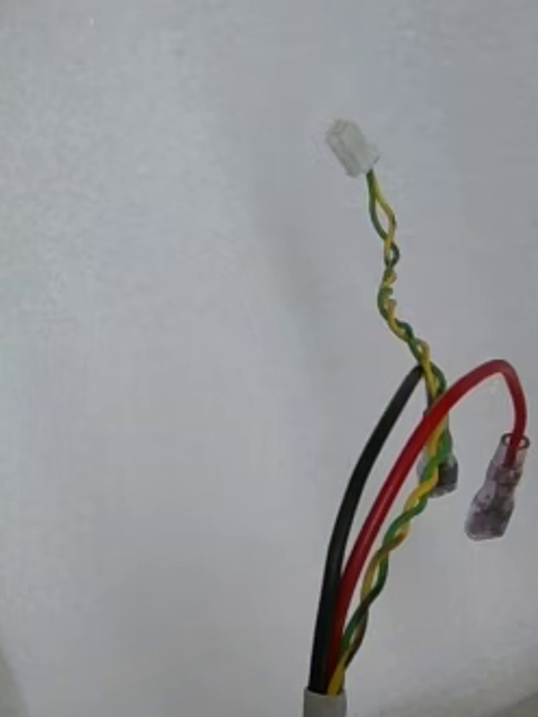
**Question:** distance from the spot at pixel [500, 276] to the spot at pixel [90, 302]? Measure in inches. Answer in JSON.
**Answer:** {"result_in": 4.0}

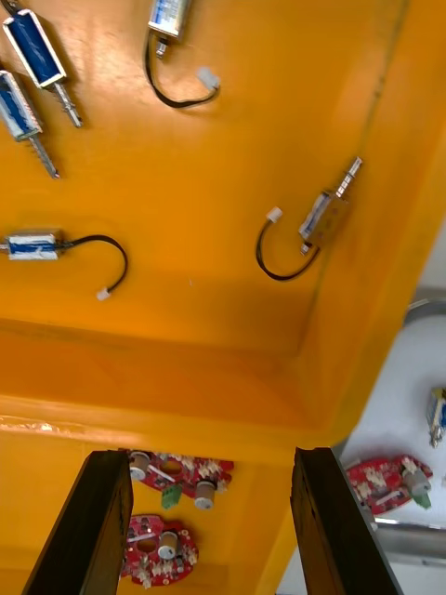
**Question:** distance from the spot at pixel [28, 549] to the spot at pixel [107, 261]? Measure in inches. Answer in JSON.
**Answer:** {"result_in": 13.0}

